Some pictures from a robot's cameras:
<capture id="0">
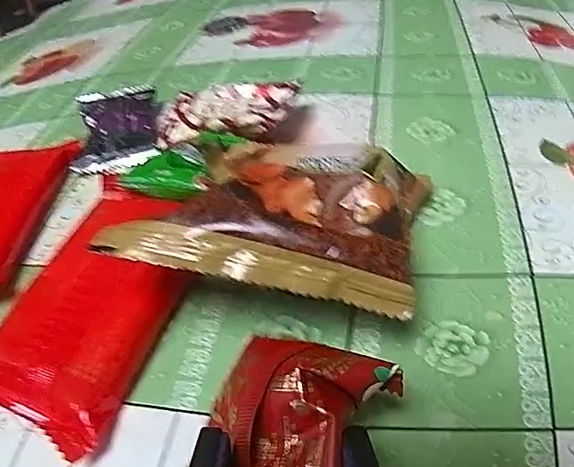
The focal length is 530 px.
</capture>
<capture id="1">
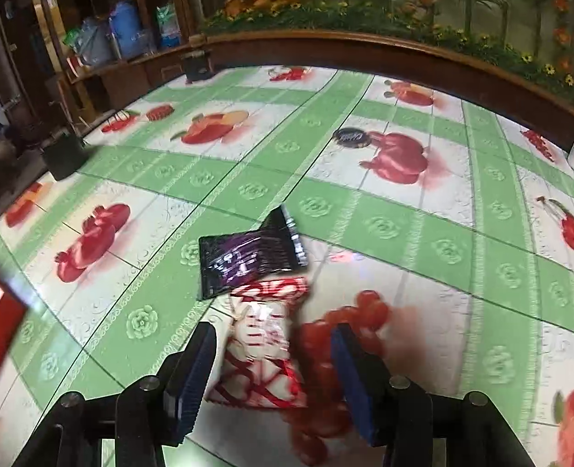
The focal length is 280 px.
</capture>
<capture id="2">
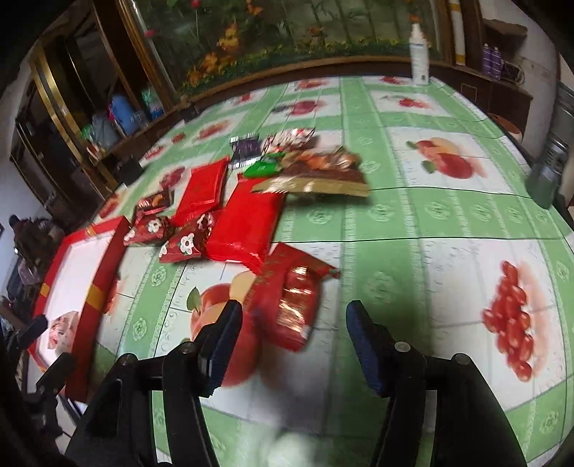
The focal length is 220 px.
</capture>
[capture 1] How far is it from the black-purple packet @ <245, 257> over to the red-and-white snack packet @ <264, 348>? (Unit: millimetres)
around 53 millimetres
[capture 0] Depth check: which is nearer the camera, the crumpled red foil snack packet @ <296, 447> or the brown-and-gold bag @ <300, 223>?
the crumpled red foil snack packet
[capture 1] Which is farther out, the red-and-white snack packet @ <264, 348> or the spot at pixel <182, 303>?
the spot at pixel <182, 303>
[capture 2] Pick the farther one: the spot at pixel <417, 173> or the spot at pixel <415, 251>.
the spot at pixel <417, 173>
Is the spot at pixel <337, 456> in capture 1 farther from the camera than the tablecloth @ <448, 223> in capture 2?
nope
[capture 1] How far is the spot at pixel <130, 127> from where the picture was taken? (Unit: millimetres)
around 350 millimetres
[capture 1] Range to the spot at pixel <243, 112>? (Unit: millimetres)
around 321 millimetres
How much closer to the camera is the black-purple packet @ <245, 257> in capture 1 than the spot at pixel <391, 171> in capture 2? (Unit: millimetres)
39 millimetres
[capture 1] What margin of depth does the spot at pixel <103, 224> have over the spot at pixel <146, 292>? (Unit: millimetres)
around 48 millimetres
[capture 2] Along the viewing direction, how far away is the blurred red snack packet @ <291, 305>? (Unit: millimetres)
around 132 millimetres
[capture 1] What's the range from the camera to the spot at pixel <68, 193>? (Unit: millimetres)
around 255 millimetres
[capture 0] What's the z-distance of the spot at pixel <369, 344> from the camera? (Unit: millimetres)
around 156 millimetres
